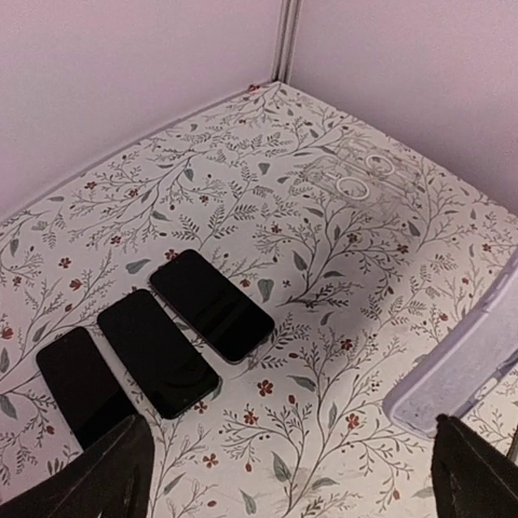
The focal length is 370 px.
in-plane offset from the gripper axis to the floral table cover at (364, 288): right 91 mm, then down 146 mm
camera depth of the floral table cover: 453 mm
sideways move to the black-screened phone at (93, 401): left 194 mm
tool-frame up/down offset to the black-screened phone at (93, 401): down 174 mm
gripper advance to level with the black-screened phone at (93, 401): 151 mm
